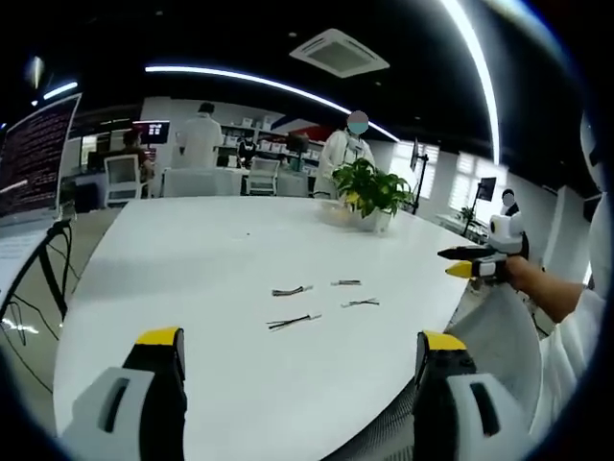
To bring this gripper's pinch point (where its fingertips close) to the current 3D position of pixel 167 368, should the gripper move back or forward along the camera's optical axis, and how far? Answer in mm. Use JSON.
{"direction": "back", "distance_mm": 66}

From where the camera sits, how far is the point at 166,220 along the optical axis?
0.626 meters

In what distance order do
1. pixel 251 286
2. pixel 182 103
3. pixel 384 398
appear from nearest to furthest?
pixel 384 398 → pixel 251 286 → pixel 182 103

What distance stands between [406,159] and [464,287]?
226.10 inches

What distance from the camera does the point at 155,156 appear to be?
2.330 m

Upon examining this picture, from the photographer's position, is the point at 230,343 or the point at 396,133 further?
the point at 396,133

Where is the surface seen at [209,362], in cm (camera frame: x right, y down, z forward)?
(-12.6, 16.4, 21.2)

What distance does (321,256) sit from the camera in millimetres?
590

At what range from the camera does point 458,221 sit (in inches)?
119.28

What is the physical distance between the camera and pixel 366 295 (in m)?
0.435

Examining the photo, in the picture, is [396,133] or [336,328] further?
[396,133]

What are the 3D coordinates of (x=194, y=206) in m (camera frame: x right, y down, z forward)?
(-0.522, -0.157, 0.856)

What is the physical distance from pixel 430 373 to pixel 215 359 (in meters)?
0.258

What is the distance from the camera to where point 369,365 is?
25.3 centimetres

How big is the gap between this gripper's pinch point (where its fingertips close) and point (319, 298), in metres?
0.288

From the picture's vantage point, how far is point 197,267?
1.354 ft

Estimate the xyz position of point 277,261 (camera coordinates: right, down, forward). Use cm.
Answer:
(-6.8, 5.8, 51.4)

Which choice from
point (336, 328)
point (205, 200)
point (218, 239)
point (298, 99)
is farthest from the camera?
point (298, 99)

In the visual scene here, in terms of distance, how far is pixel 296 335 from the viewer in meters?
0.296

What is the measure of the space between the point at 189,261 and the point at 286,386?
0.358 m

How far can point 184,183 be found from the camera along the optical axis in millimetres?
994

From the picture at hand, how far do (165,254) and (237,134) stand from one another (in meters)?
5.512

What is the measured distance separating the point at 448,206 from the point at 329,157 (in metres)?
4.738

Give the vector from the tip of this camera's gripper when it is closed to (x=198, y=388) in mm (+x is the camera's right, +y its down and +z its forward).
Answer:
(-125, 129, 45)

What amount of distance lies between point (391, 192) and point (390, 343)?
27.22 inches

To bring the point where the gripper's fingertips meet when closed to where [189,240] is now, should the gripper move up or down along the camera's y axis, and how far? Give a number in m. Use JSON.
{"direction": "up", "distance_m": 0.046}

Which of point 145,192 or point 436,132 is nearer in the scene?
point 145,192
